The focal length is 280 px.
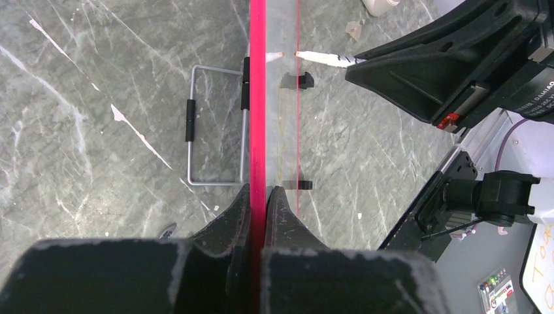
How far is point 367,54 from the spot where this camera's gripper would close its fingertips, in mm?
159

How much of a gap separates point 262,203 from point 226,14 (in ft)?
1.159

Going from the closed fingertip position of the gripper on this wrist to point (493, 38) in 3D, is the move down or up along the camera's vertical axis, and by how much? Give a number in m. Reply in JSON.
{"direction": "up", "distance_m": 0.089}

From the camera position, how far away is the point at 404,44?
0.217 metres

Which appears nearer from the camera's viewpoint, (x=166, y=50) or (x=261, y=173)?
(x=261, y=173)

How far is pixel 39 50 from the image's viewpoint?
0.965 ft

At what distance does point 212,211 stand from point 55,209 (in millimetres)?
170

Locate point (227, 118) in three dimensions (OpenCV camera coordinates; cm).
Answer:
(-6.6, -5.4, 38.0)

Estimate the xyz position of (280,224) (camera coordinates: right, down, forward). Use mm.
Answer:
(1, 21, 91)

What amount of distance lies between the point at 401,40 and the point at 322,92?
22.9cm

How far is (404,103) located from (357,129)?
0.803ft

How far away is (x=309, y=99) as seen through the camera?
0.436 meters

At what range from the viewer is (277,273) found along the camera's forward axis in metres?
0.032

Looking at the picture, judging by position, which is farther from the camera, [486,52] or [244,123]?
[244,123]

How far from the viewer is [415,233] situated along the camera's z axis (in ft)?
1.735

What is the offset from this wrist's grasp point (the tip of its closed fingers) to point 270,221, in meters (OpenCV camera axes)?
(0.004, 0.003, -0.055)

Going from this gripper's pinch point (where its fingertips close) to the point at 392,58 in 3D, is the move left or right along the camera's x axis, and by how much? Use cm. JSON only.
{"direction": "right", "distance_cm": 9.4}

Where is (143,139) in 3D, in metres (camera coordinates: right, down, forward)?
(-0.159, -0.024, 0.336)

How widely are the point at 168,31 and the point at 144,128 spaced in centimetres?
12.5

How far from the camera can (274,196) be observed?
0.121m

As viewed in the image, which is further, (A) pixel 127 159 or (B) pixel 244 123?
(B) pixel 244 123

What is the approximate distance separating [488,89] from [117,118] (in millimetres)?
354

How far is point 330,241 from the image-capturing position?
0.450 metres

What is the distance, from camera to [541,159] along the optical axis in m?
0.692

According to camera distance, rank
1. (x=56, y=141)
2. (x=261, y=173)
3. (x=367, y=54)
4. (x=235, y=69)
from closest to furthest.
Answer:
(x=261, y=173), (x=367, y=54), (x=56, y=141), (x=235, y=69)

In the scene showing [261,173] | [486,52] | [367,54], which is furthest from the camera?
[367,54]

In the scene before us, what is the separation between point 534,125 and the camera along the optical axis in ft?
2.124
